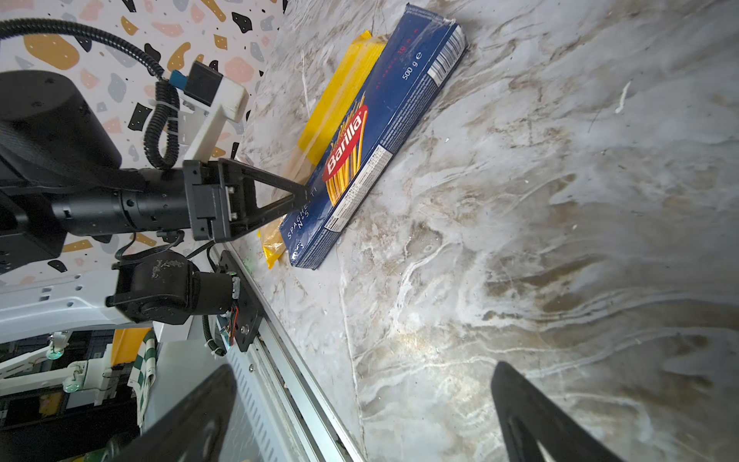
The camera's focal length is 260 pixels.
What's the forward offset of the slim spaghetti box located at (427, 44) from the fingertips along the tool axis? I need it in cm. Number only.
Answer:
20.5
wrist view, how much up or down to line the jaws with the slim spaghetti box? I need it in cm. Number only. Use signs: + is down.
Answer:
-12.2
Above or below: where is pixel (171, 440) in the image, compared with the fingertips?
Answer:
below
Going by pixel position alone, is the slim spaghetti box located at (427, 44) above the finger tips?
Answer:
yes
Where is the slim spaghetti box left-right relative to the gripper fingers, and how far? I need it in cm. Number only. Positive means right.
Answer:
5.3
